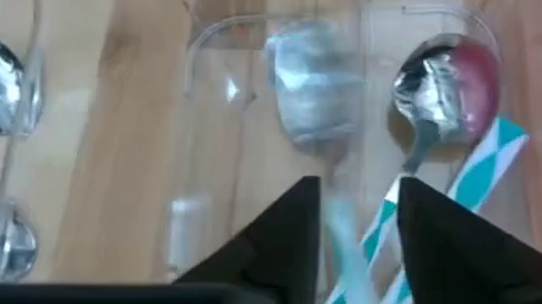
| 3D dist the point at [123, 31] to the point at [451, 151] | 16.7 centimetres |
| depth reading for the point at [382, 18] | 20.8 centimetres |
| depth at the point at [64, 49] | 23.3 centimetres |
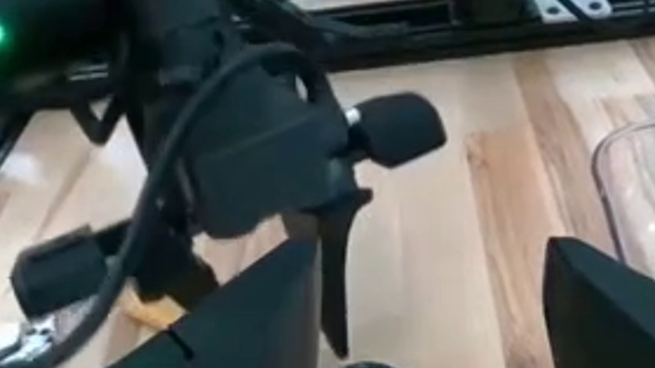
| 3D dist the point at [435, 324] to the point at [165, 233] | 14.2 centimetres |
| depth reading for the point at [111, 214] | 47.6 centimetres |
| depth at the point at [198, 167] | 25.1 centimetres |
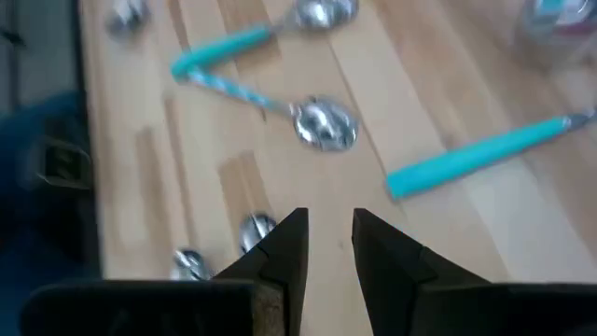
| 3D dist the point at [121, 272] to the point at [392, 231] | 28.8 centimetres |
| depth reading for the point at [360, 177] | 22.9 centimetres |
| depth at the point at [121, 272] | 28.1 centimetres |
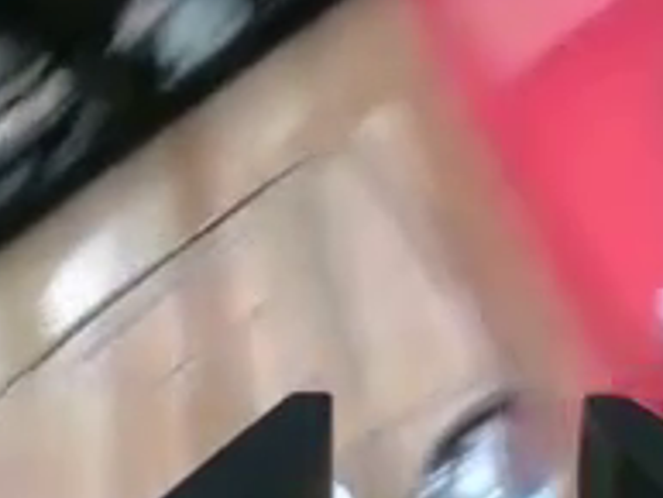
| 3D dist the point at [290, 49] to the point at [626, 472] | 54.4 centimetres |
| depth reading for the point at [358, 417] | 41.6 centimetres |
| depth at the point at [626, 472] | 8.9 centimetres |
